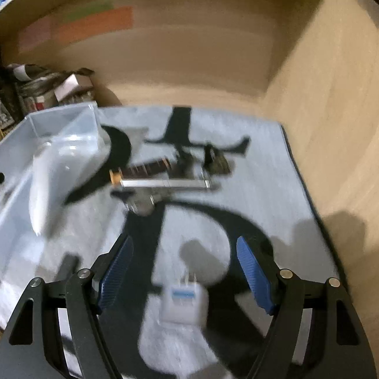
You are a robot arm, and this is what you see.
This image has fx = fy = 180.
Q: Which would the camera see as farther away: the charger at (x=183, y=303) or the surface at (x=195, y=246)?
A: the surface at (x=195, y=246)
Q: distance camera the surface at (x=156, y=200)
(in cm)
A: 19.5 cm
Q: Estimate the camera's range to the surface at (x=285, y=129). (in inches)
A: 10.7 in
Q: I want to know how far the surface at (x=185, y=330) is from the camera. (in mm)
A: 108 mm
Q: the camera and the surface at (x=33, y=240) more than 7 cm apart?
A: yes
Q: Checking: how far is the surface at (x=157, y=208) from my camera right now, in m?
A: 0.188 m
